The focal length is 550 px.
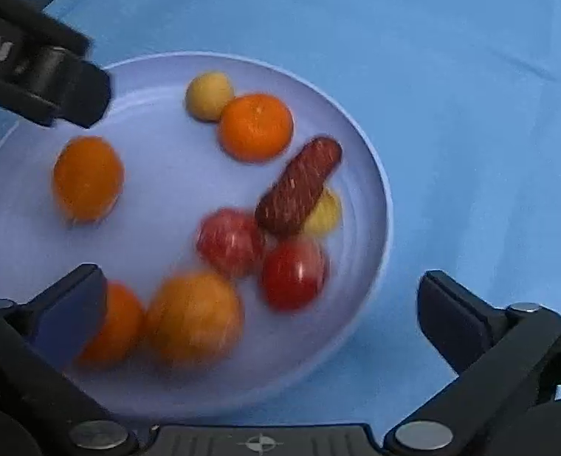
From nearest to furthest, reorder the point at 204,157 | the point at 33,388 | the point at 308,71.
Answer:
the point at 33,388 → the point at 204,157 → the point at 308,71

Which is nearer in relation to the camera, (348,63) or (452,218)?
(452,218)

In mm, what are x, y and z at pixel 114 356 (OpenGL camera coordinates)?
(-64, -52, -207)

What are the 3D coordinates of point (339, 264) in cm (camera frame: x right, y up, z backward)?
(2.6, -1.6, -24.5)

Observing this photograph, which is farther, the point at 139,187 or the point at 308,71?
the point at 308,71

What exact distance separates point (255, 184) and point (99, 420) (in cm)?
21.6

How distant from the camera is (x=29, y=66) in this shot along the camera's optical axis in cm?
9.1

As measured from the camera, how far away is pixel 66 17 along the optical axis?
33.7 centimetres

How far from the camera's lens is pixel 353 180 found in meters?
0.264

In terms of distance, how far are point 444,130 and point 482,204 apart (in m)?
0.053

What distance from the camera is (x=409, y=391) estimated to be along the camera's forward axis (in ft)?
0.726

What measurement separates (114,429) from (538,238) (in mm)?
254

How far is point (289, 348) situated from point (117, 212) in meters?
0.109

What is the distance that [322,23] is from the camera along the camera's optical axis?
357mm

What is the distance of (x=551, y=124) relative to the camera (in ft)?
1.008

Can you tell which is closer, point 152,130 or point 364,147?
point 364,147

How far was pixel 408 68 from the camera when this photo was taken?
0.333 meters

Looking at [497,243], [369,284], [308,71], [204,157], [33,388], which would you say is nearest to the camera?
[33,388]

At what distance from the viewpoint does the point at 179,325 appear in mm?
207

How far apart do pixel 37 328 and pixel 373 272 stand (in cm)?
15.5

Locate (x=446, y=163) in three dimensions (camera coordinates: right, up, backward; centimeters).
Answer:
(9.1, 3.4, -29.3)

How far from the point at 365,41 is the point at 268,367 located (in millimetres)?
229

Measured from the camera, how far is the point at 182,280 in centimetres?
21.7
